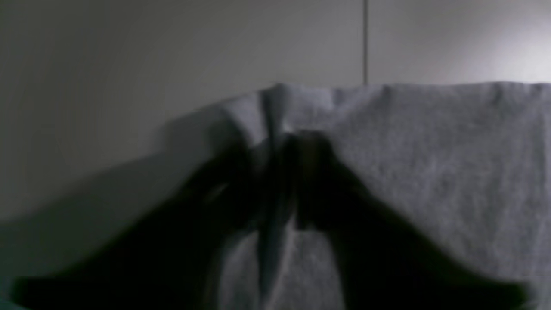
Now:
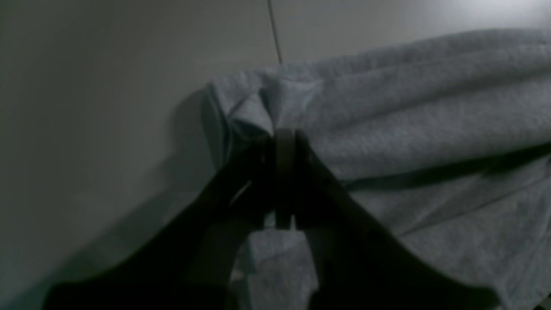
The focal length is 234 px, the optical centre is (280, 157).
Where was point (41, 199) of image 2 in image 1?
out of view
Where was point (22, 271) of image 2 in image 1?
out of view
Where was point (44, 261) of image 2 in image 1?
out of view
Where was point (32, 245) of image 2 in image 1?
out of view
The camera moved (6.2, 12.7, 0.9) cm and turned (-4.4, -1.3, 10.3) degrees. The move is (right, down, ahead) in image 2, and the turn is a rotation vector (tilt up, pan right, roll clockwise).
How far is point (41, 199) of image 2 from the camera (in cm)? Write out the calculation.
Same point in image 1: out of view, so can't triangulate
Depth ≈ 12.5 cm
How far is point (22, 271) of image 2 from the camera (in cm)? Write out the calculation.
Same point in image 1: out of view, so can't triangulate
Depth ≈ 12.9 cm
